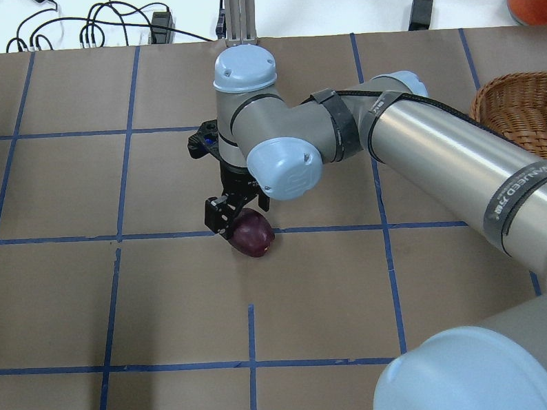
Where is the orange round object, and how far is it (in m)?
(537, 8), 1.097 m
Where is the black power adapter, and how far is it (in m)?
(421, 8), 1.170 m
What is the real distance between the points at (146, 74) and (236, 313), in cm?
57.0
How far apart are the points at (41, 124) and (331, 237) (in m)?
0.645
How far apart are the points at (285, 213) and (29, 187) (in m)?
0.505
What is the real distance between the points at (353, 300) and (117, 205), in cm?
47.0
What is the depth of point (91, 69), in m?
1.073
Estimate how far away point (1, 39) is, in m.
1.228
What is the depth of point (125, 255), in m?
0.875
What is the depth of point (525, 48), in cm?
102.9
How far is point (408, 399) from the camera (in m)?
0.240
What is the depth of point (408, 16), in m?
1.180
